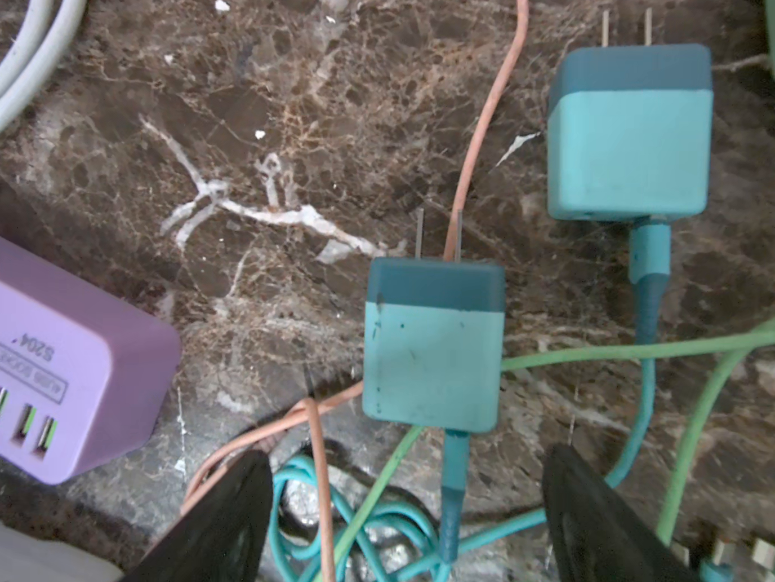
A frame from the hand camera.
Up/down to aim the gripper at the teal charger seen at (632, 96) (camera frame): Up.
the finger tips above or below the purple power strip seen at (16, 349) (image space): Below.
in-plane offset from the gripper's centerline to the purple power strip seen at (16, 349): 132 mm to the left; 2 mm up.
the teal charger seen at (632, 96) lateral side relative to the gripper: Right.
